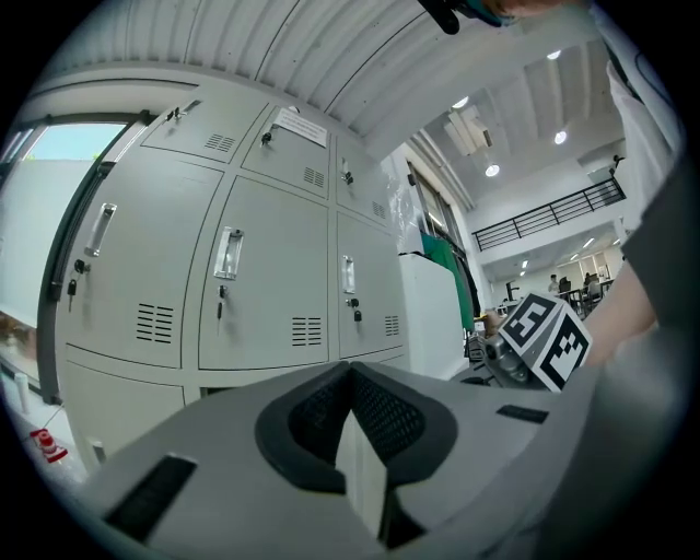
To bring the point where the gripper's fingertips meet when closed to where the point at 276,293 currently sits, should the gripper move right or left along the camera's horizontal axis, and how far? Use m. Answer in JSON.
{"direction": "left", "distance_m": 0.154}

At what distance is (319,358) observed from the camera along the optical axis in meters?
0.341

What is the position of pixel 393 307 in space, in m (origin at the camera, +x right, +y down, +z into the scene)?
(0.151, 0.102, 0.533)

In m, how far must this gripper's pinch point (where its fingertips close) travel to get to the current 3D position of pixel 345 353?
0.305

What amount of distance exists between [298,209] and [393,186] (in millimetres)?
803

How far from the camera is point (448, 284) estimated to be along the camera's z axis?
78.0cm

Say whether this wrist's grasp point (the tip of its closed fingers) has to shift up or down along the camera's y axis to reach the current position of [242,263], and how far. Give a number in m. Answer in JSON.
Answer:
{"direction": "up", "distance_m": 0.081}

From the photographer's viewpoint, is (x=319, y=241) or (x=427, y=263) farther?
(x=427, y=263)

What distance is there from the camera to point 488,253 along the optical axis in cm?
478.0

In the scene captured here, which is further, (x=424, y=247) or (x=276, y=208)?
(x=424, y=247)

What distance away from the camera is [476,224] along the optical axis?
504.5 centimetres

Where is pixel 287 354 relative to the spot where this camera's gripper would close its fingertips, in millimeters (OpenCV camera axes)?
(-129, 102, 191)

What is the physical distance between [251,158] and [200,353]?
467 millimetres

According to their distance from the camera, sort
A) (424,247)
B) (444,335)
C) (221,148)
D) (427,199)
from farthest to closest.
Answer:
(427,199), (424,247), (444,335), (221,148)

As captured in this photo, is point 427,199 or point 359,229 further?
point 427,199

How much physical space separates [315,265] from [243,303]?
0.183 meters

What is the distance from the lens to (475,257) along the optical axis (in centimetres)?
459.0

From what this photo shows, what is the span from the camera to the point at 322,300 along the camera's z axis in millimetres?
382

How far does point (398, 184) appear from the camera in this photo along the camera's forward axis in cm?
102.7

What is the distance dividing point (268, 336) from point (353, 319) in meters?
0.214

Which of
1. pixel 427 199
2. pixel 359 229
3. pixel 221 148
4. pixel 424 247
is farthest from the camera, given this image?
pixel 427 199

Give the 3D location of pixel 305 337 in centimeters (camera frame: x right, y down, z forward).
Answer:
(-9.0, 12.9, 33.5)

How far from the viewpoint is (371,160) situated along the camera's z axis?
731 millimetres

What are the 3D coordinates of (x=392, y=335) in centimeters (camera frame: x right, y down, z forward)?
(14.1, 18.5, 50.0)

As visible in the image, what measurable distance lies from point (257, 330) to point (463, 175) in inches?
248.88

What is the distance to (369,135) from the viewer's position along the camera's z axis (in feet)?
4.587

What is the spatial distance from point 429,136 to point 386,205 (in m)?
4.219
